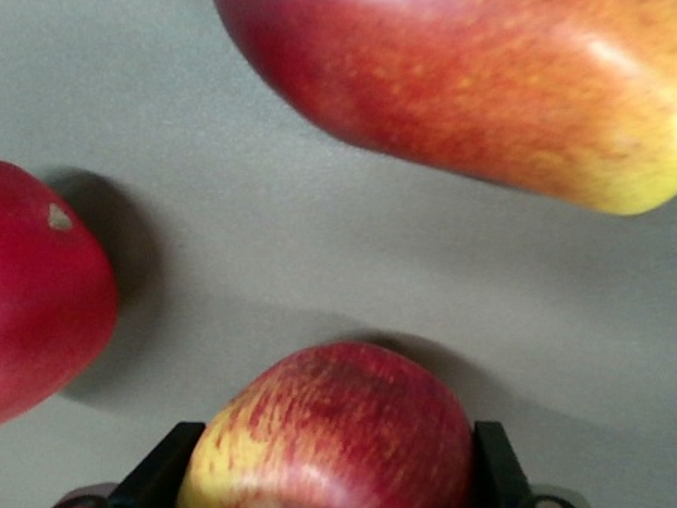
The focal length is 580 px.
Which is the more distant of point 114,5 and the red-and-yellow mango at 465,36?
I think point 114,5.
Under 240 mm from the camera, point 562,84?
yes
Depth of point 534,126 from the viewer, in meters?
It's 0.110 m away.
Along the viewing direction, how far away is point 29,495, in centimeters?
22.2 cm, roughly.
